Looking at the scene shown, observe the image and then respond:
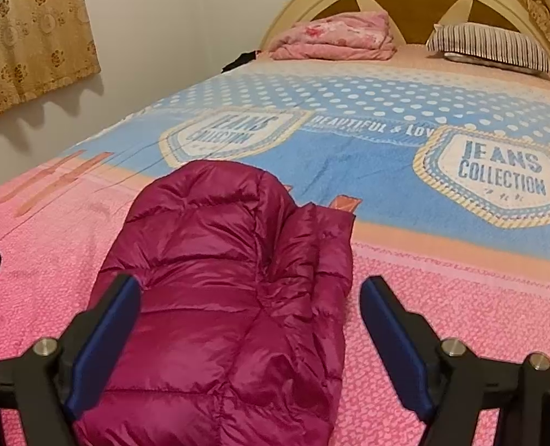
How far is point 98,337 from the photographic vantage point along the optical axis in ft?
0.252

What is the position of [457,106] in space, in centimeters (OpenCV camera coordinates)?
(45.5, -27.4, 70.7)

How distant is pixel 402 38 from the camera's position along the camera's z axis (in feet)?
4.787

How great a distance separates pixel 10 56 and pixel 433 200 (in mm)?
1620

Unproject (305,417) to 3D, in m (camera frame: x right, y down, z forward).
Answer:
(0.019, 0.108, 0.165)

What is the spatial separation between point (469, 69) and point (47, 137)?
1925mm

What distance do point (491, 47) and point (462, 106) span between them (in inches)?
26.83

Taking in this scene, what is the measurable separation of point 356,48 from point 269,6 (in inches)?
34.46

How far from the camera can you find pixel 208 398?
167 millimetres

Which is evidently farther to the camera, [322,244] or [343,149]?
[343,149]

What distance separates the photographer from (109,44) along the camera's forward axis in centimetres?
149.2

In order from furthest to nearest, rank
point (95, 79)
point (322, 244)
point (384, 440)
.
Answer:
1. point (95, 79)
2. point (322, 244)
3. point (384, 440)

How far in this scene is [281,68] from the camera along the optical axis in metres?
1.204

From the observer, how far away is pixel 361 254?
353 mm

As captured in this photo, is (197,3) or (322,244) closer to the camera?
(322,244)

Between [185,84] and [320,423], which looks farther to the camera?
[185,84]

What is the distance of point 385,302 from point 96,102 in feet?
6.205

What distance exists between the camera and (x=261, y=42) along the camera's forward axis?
76.18 inches

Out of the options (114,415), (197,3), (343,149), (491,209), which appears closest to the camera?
(114,415)

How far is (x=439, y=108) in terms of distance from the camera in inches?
27.55

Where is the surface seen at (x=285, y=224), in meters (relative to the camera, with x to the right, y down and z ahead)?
(0.010, 0.002, 0.347)

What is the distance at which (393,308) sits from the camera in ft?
0.310

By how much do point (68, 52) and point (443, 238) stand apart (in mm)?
1717
